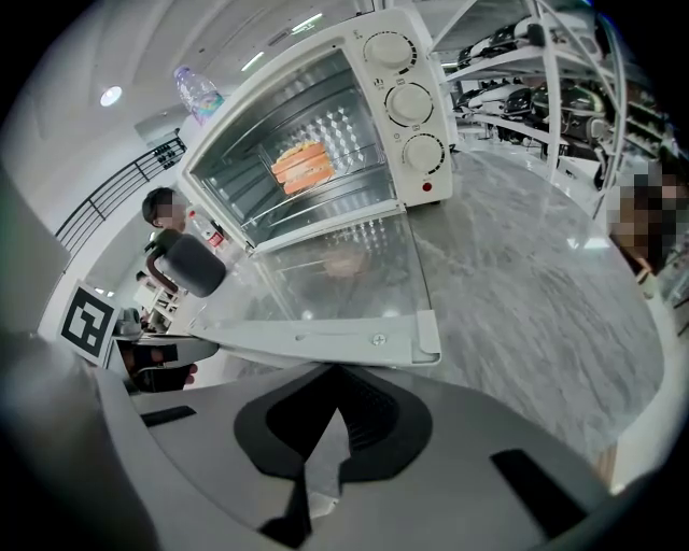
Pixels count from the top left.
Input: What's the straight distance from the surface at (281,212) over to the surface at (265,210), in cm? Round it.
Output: I get 5cm.
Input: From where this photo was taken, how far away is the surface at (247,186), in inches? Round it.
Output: About 13in.
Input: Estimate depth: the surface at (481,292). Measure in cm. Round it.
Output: I'd say 12cm.
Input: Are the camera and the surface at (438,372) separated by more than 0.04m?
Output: Yes
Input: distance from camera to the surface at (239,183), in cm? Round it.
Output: It's 31cm away.
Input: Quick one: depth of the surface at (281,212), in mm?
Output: It's 424mm away.
